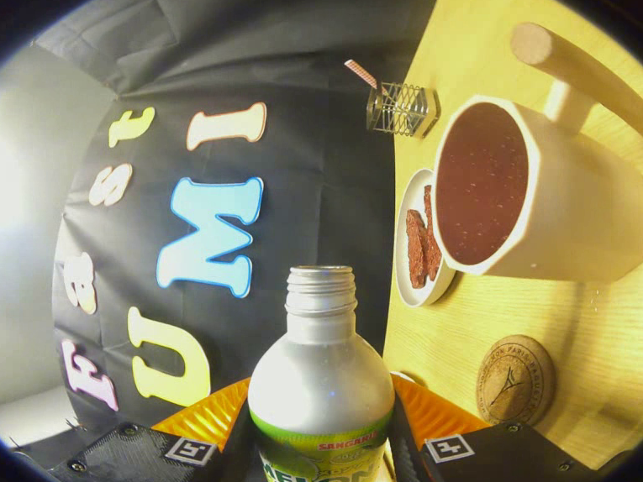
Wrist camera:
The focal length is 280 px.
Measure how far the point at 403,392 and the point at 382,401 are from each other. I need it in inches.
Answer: around 0.9 in
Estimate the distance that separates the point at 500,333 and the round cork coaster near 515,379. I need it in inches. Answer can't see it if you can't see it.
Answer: around 1.7 in
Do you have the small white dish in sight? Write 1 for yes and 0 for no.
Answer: 1
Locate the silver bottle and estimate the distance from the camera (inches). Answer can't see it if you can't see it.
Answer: 320,374, 3.4 in
